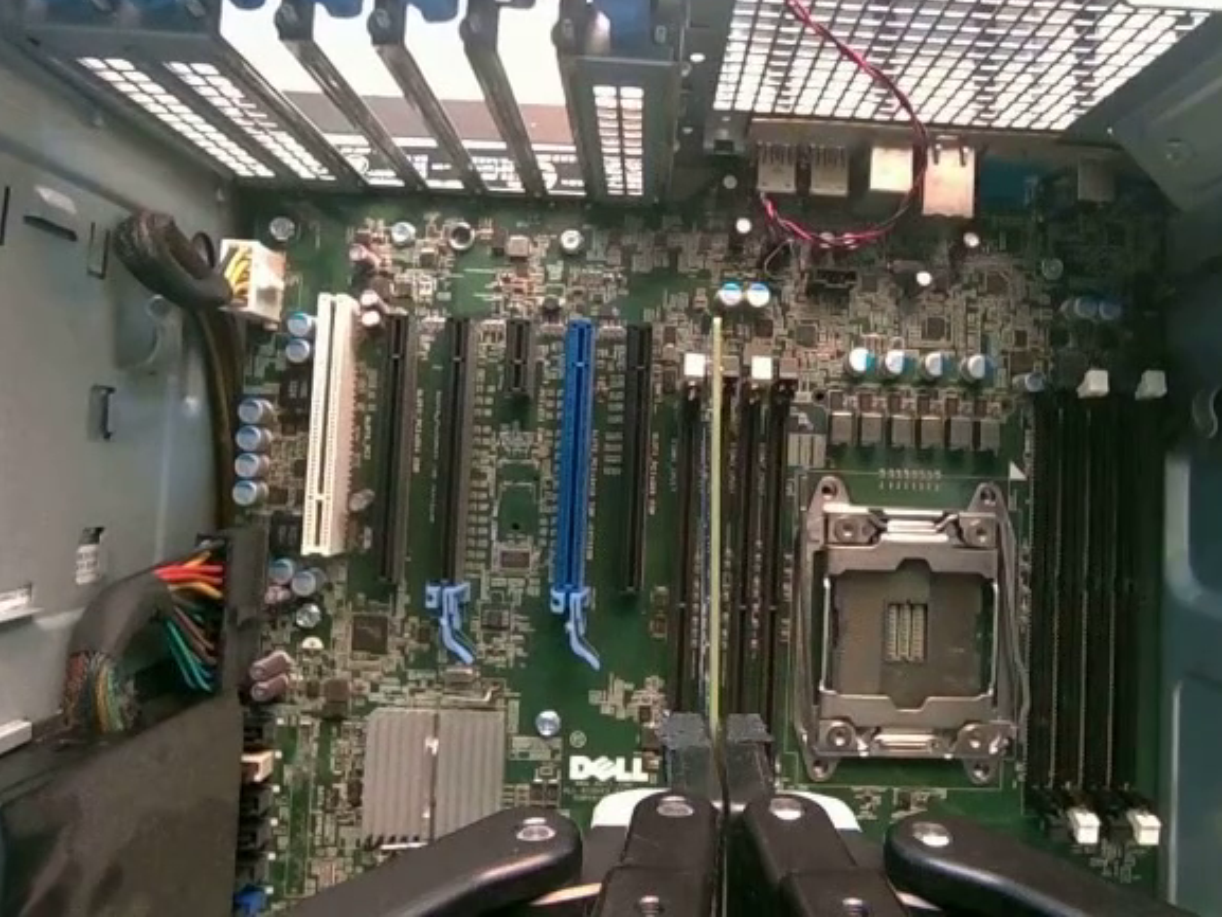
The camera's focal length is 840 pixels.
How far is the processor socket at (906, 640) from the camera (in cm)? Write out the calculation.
Physical span ~ 8.5 cm
Edges: (904, 757), (910, 509)
Span in pixels = sqrt((910 - 904)**2 + (757 - 509)**2) = 248 px
Distance = focal length * physical span / span in pixels = 840 * 8.5 / 248 = 28.8 cm
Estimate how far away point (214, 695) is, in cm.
24.9
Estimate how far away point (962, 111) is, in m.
0.25
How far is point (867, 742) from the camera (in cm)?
28.4
